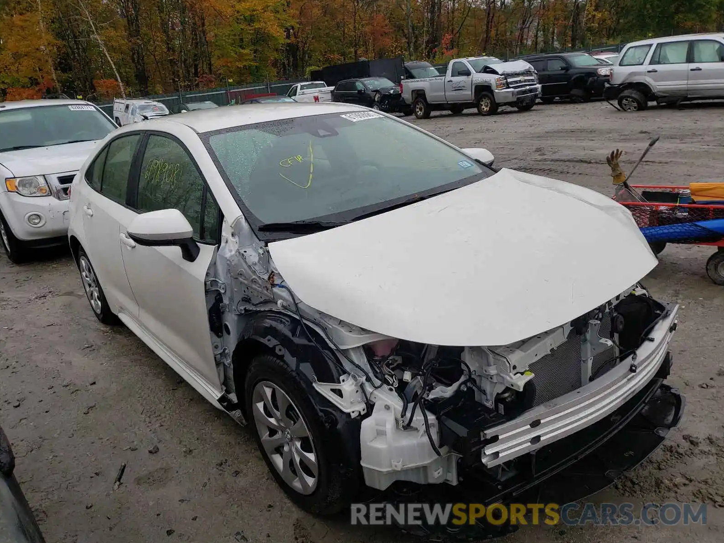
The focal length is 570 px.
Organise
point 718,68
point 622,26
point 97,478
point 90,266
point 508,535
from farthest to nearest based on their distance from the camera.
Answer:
point 622,26 → point 718,68 → point 90,266 → point 97,478 → point 508,535

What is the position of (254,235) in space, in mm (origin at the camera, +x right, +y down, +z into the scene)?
(-519, -176, 2763)

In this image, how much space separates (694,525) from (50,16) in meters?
43.6

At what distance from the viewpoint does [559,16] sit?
4744cm

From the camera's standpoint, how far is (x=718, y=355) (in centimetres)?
376

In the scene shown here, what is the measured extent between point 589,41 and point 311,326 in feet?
163

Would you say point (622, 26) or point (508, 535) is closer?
point (508, 535)

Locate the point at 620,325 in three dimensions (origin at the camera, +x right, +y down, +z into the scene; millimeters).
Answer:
(1227, 256, 2721)

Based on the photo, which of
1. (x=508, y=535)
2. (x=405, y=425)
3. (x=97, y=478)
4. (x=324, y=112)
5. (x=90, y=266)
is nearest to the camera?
(x=405, y=425)

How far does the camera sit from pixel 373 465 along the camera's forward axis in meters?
2.14

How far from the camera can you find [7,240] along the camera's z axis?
278 inches

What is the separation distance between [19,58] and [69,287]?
116ft

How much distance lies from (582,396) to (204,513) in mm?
1863

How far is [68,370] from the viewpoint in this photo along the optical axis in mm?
4347

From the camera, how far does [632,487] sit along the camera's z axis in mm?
2697

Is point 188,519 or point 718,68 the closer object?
point 188,519

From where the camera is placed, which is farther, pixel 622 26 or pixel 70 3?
pixel 622 26

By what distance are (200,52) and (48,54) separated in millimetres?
11520

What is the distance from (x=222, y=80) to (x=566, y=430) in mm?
46323

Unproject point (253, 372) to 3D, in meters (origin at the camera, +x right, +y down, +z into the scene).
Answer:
(-0.50, 0.47, 2.66)

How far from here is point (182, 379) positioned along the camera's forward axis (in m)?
4.08

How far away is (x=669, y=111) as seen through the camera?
14.5 m

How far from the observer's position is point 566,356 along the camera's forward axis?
241cm
